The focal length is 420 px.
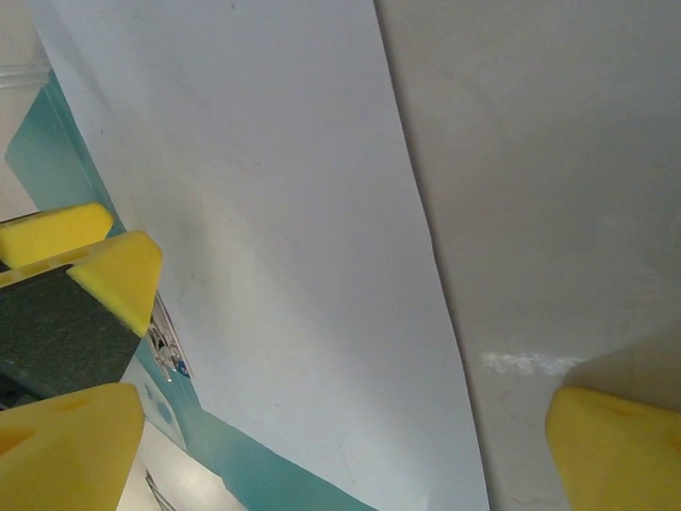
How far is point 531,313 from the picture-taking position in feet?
0.29

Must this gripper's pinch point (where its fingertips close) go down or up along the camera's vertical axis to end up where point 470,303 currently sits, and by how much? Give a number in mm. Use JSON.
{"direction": "up", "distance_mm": 22}

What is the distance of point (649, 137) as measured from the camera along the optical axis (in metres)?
0.06

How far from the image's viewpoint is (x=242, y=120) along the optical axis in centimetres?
13.3

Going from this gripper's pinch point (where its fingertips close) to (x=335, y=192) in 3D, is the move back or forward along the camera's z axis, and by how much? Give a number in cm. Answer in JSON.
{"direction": "forward", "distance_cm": 2.2}

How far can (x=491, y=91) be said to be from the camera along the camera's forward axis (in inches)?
3.02

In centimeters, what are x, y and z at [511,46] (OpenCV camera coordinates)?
(3.0, -3.6, 7.1)

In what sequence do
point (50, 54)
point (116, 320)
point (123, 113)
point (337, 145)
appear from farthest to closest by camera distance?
1. point (50, 54)
2. point (123, 113)
3. point (116, 320)
4. point (337, 145)

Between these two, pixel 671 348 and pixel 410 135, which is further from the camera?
pixel 410 135

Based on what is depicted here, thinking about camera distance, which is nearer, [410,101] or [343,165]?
[410,101]

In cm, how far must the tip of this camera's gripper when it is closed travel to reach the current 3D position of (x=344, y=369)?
5.4

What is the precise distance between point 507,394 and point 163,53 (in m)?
0.16

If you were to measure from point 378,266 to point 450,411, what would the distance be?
4.6 cm

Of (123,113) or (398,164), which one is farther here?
(123,113)

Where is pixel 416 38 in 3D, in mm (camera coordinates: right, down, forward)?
(16, -43, 83)

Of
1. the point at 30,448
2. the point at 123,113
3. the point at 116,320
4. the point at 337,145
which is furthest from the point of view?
the point at 123,113

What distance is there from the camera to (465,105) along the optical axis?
0.08 m

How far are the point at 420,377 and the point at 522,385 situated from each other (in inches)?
1.22

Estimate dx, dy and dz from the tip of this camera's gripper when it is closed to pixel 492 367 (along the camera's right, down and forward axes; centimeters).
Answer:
(3.6, -0.6, 0.7)

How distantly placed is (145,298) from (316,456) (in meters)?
0.10

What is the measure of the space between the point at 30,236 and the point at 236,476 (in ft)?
0.70

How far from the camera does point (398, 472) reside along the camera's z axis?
14.9 centimetres

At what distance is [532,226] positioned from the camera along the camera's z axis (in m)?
0.08

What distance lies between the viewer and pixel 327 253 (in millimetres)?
129

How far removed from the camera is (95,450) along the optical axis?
3.07 inches

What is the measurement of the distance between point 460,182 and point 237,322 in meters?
0.14

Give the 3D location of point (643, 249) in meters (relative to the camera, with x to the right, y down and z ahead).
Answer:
(0.051, -0.001, 0.069)
